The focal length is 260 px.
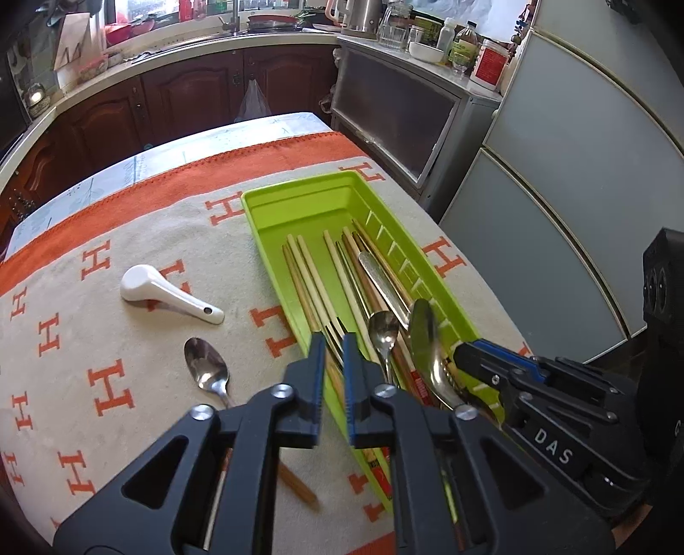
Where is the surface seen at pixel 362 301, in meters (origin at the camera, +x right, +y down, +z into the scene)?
(0.023, 0.028, 0.221)

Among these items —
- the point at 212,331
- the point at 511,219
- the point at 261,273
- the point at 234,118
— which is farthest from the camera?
the point at 234,118

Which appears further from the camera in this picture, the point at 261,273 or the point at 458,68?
the point at 458,68

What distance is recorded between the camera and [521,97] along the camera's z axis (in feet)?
1.154

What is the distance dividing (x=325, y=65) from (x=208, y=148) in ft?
2.633

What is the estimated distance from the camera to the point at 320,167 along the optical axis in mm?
326

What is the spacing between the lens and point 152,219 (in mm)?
245

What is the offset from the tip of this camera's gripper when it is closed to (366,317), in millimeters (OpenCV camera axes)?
(26, 6, 82)

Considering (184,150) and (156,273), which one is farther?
(184,150)

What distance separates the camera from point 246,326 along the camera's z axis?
0.198 m

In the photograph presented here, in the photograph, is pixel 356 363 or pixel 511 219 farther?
pixel 511 219

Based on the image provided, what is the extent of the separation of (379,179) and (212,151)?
0.246 metres

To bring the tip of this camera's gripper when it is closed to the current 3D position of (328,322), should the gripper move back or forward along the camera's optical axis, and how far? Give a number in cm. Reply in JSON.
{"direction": "forward", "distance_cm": 7.4}

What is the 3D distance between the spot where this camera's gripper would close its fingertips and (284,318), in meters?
0.087

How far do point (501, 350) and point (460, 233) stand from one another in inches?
23.10

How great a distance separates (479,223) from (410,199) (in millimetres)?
380

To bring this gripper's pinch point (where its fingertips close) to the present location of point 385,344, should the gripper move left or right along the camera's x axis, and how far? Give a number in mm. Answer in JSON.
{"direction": "right", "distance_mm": 38}

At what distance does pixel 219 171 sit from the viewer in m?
0.303

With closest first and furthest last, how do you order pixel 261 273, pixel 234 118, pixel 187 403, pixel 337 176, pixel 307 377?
pixel 307 377
pixel 187 403
pixel 261 273
pixel 337 176
pixel 234 118

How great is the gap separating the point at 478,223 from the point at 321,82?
2.690 ft

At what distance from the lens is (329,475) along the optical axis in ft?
0.465

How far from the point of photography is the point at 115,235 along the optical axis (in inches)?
8.87

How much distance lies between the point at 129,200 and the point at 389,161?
0.722m

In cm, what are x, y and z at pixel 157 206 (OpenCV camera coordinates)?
(-21.2, -7.4, 25.7)

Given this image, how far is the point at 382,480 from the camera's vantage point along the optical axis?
13.8 cm

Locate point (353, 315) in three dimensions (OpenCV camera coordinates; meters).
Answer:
(0.015, 0.039, 0.214)

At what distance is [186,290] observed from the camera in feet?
0.678
